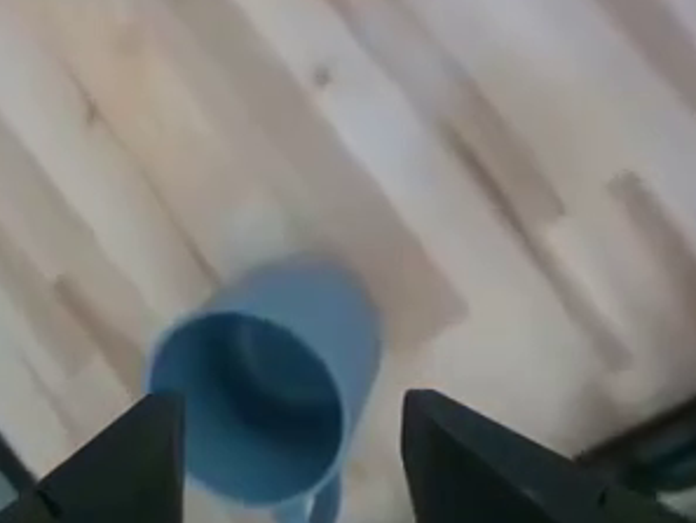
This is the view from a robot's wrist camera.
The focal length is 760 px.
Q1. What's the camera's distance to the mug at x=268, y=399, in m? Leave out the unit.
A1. 0.38

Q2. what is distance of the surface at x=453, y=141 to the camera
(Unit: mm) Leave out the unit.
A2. 339

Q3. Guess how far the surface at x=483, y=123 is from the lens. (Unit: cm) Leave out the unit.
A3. 33

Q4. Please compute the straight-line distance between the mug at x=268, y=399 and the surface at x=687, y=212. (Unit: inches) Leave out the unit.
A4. 8

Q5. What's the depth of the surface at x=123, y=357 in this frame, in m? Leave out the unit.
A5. 0.40

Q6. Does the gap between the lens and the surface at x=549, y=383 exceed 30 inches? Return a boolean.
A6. false

